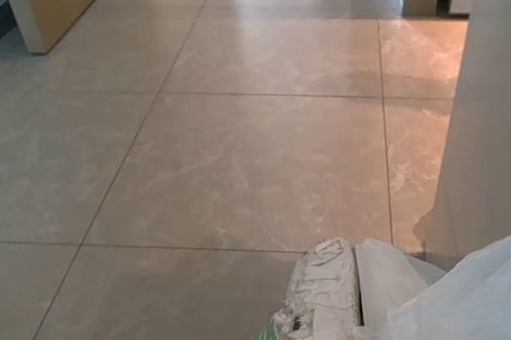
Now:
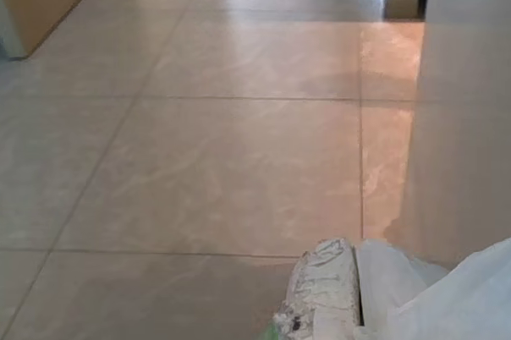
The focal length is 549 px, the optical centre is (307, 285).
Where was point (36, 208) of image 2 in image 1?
[65, 203]
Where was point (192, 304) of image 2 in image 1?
[225, 299]
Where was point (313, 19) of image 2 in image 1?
[331, 16]
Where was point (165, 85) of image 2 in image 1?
[187, 81]
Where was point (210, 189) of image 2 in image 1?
[237, 185]
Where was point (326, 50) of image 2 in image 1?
[347, 47]
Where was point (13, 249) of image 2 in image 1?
[44, 243]
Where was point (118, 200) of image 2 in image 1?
[145, 196]
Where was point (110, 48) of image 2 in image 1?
[130, 44]
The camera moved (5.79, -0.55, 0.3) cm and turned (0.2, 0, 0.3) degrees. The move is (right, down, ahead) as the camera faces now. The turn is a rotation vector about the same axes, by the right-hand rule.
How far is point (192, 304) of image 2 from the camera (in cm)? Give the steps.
Same point in image 1: (225, 299)
Lens distortion: small
With the camera's turn undone = (225, 299) rotated by (-0.2, 0, -0.3) degrees = (225, 301)
Parallax in x = 225 - 192 = 33 px
Pixels from centre = 225 - 307 = -82 px
Depth = (focal length * move right - pixels from centre * move ahead) / parallax = (549 * 5.79 - (-82) * 0.3) / 33 = (3178.71 - (-24.6)) / 33 = 3203.31 / 33 = 97.1 cm
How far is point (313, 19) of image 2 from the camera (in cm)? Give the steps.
Same point in image 1: (331, 16)
Lens distortion: small
With the camera's turn undone = (331, 16) rotated by (-0.2, 0, -0.3) degrees = (330, 18)
Parallax in x = 330 - 313 = 17 px
Pixels from centre = 330 - 307 = 23 px
Depth = (focal length * move right - pixels from centre * move ahead) / parallax = (549 * 5.79 - 23 * 0.3) / 17 = (3178.71 - 6.9) / 17 = 3171.81 / 17 = 186.6 cm
